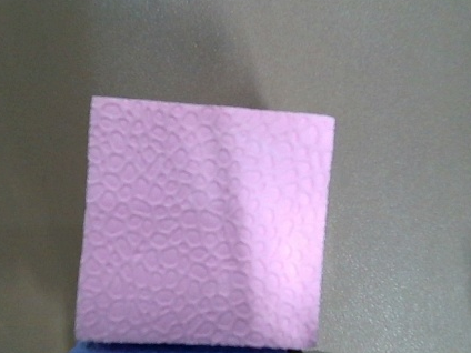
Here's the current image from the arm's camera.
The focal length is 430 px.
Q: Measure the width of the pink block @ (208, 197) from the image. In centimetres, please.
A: 5.7
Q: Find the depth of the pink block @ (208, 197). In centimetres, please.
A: 10.1
